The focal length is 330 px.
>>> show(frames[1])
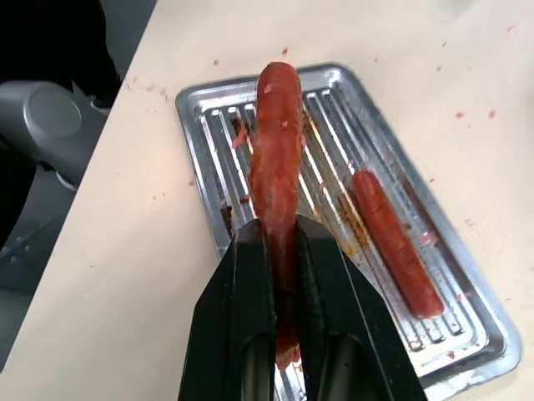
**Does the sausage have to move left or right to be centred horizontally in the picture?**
Left.

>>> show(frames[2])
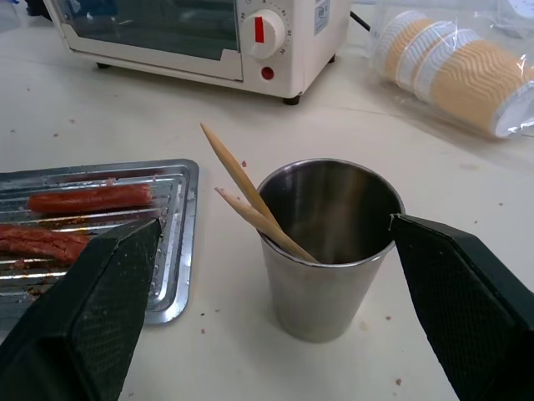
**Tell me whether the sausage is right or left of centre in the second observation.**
Left.

